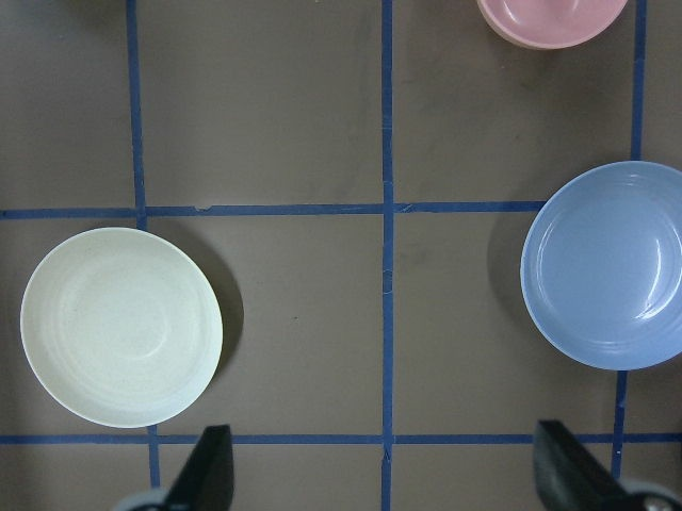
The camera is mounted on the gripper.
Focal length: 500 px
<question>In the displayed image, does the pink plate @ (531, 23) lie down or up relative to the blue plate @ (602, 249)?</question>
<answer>up</answer>
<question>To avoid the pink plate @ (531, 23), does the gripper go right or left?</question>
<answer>left</answer>
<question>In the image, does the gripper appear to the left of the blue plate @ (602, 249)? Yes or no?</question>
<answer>yes</answer>
